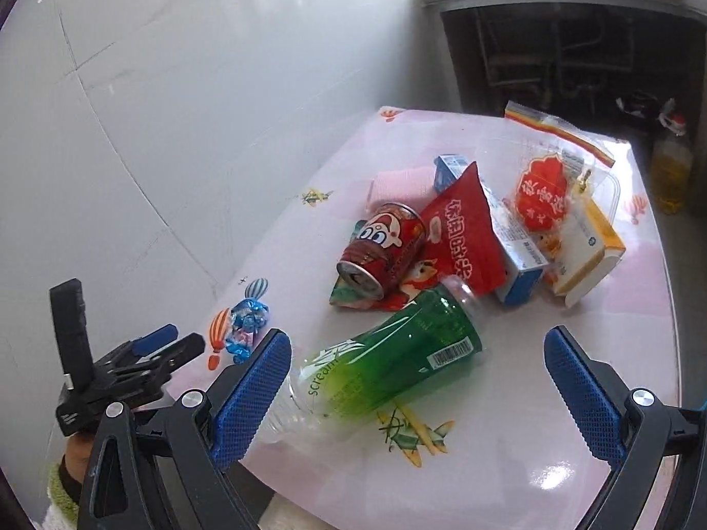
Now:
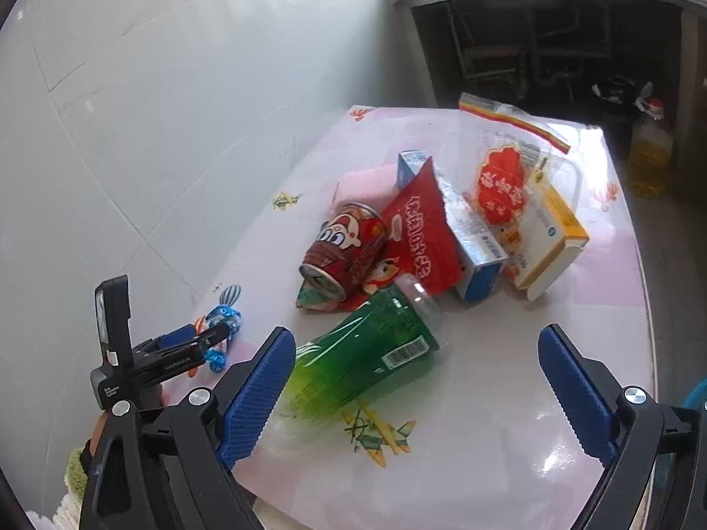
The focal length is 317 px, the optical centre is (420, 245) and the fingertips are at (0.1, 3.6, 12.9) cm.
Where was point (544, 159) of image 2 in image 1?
[588, 171]
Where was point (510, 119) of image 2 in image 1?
[555, 130]
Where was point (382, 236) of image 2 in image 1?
[421, 237]
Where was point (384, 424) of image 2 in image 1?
[420, 424]
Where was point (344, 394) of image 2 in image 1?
[383, 393]
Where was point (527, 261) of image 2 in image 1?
[566, 268]
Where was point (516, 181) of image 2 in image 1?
[558, 190]
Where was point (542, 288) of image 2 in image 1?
[578, 295]
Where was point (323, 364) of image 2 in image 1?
[367, 362]
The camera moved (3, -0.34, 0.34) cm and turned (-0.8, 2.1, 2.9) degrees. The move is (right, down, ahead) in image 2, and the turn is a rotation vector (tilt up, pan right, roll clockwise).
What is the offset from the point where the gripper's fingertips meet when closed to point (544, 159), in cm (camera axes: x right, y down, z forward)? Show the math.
Match in image 1: (588, 171)
Lens distortion: too large to triangulate
Depth by eye ≈ 24.7 cm
Right of the camera ≈ 10.5 cm
Down from the camera ≈ -7.3 cm
From the fingertips = (right, down, depth) − fingertips = (10.5, -7.3, 24.7) − (0.1, 3.6, 12.9) = (10.4, -10.9, 11.8) cm
Between the fingers? no
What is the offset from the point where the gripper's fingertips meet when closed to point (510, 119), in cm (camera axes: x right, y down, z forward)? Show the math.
Match in image 1: (555, 130)
Lens distortion: too large to triangulate
Depth by eye ≈ 26.1 cm
Right of the camera ≈ 8.1 cm
Down from the camera ≈ -11.3 cm
From the fingertips = (right, down, depth) − fingertips = (8.1, -11.3, 26.1) − (0.1, 3.6, 12.9) = (8.0, -14.9, 13.2) cm
Between the fingers? no
